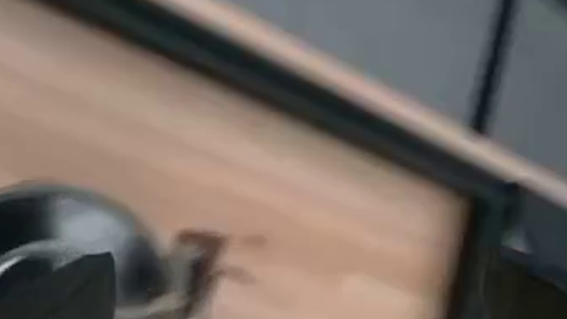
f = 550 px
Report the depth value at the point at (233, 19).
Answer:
~28.2 cm
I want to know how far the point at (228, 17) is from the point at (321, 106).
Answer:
~6.7 cm
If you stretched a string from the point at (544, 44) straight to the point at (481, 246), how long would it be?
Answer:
~166.5 cm
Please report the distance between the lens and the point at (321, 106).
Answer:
~29.4 cm
